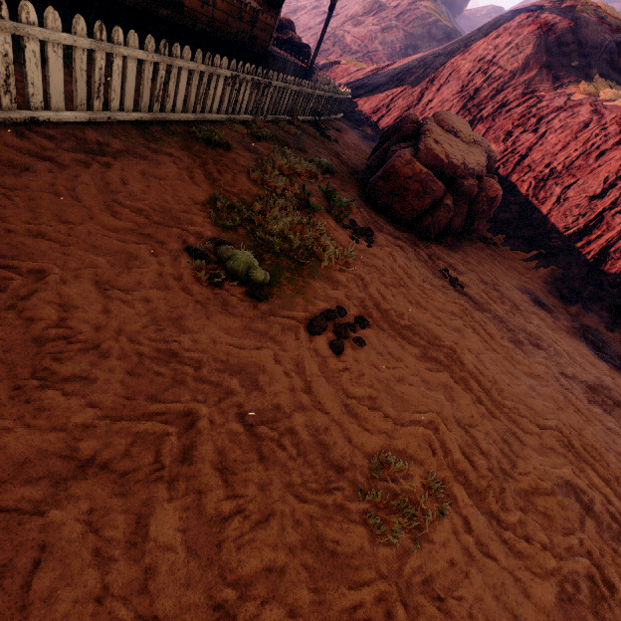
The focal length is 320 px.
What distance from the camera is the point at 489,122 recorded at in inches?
474

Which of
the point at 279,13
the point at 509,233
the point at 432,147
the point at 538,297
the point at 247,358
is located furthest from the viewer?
the point at 279,13

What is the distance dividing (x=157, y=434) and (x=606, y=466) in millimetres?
4459

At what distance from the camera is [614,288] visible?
7.87m

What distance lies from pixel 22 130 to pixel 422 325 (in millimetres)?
4780

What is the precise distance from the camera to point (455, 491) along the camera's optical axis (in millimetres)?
2279

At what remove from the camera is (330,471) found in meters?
2.00

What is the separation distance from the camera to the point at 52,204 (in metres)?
2.65

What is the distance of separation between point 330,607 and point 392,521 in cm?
59

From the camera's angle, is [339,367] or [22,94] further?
[22,94]

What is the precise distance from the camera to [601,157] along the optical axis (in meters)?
9.01

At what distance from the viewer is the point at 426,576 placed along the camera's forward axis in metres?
1.80

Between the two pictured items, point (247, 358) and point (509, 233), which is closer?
point (247, 358)

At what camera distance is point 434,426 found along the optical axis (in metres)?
2.71

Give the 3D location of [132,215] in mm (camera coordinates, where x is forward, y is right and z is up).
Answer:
(2946, -1647, 879)

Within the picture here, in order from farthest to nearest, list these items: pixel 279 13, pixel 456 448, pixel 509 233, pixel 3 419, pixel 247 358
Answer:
pixel 279 13 > pixel 509 233 > pixel 456 448 > pixel 247 358 > pixel 3 419

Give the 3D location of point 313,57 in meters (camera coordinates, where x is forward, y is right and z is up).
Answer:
(13.42, 0.14, 10.60)

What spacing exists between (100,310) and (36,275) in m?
0.48

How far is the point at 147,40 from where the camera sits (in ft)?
13.2

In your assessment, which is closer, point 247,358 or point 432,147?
point 247,358

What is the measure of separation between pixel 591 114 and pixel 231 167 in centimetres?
1205

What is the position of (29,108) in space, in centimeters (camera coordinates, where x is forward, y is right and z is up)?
(326, -288, 206)

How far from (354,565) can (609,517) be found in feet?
8.90
